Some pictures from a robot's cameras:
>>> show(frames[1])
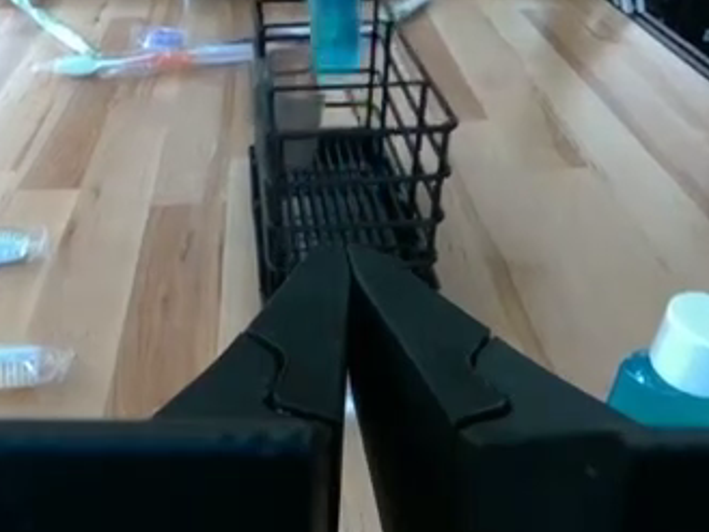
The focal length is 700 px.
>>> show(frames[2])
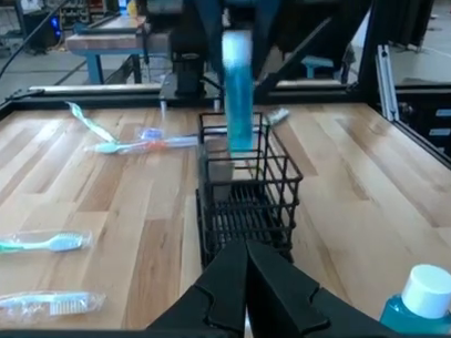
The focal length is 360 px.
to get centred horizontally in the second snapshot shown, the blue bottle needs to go left.
